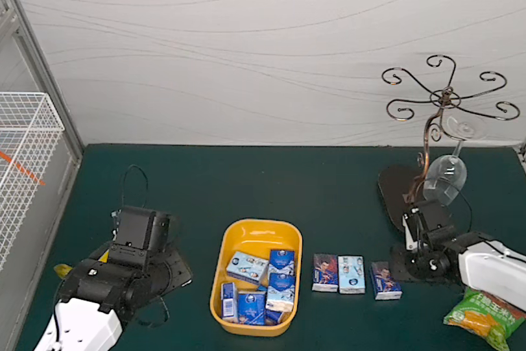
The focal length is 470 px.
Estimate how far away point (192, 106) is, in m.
1.160
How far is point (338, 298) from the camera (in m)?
0.975
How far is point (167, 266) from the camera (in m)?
0.713
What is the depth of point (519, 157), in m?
1.242
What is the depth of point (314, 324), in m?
0.939
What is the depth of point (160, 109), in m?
1.170
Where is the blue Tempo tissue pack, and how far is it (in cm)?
(250, 306), 90.0 cm
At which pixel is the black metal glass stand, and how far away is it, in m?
(401, 189), 1.115 m
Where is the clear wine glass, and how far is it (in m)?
(445, 180), 0.907 m
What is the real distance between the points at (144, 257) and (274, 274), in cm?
40.3
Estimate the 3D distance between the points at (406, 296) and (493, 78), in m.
0.455
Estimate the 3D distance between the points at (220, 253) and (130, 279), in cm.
42.8
